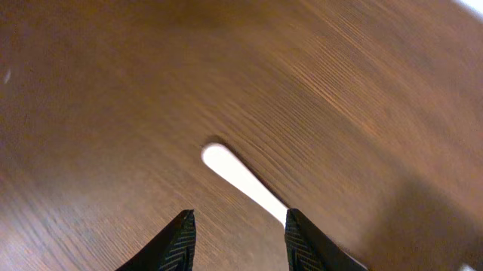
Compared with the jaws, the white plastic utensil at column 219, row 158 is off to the left.
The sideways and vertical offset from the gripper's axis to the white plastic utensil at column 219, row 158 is 20 millimeters left and 45 millimeters down.
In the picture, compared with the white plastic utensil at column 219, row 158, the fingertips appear lower.
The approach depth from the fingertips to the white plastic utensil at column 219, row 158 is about 121 millimeters.
